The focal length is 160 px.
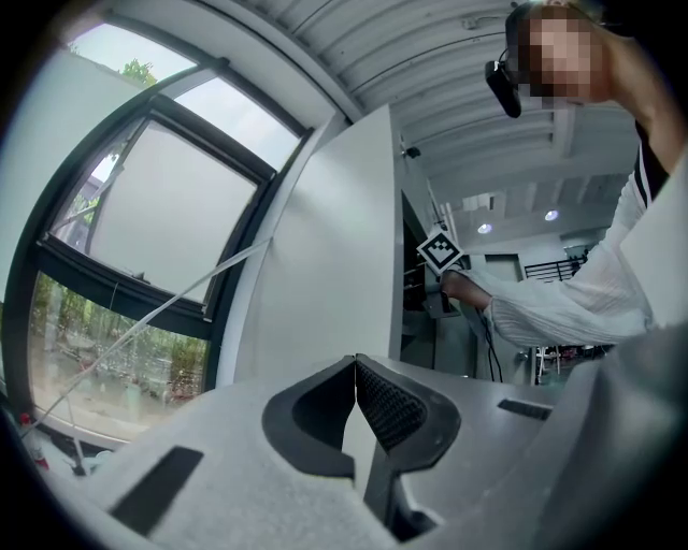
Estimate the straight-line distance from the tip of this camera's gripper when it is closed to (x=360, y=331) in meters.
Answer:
0.06

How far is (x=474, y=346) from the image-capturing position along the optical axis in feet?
1.01

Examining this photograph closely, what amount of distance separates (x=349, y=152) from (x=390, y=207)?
0.31 m

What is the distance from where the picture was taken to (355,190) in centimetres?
28.3

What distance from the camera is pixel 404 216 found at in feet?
1.02

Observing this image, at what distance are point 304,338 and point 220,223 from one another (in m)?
0.80

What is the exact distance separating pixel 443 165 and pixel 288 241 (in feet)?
6.62

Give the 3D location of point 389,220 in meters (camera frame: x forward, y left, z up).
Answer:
(0.202, -0.053, 0.070)

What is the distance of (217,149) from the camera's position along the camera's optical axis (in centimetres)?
57.6

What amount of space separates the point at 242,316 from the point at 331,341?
15.43 inches

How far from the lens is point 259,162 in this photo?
0.74 metres

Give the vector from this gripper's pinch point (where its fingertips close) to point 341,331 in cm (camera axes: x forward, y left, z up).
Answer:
(7.6, 1.7, -1.4)

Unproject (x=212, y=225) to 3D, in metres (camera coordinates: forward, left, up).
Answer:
(0.631, 0.660, 0.241)

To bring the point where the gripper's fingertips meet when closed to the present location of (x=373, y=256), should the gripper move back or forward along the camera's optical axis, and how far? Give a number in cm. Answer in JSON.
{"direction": "forward", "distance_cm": 8.8}

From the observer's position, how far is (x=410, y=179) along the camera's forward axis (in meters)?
0.33

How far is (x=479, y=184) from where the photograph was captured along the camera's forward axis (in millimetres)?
1340

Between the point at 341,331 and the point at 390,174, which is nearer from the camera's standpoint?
the point at 341,331

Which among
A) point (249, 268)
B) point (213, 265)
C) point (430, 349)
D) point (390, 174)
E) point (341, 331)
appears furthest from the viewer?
point (213, 265)

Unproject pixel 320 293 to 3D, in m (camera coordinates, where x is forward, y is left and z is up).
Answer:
(0.234, 0.041, -0.028)

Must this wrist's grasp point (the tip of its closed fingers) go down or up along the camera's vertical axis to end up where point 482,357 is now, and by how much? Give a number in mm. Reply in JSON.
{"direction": "down", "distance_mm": 135}

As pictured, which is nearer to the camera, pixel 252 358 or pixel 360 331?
pixel 360 331

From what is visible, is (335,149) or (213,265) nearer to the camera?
(335,149)

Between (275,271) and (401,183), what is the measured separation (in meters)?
0.33

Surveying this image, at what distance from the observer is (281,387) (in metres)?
0.06

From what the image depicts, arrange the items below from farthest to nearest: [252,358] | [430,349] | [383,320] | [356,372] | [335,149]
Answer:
1. [335,149]
2. [430,349]
3. [252,358]
4. [383,320]
5. [356,372]

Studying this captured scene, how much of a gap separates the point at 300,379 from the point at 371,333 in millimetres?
103

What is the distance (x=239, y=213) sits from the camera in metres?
0.74
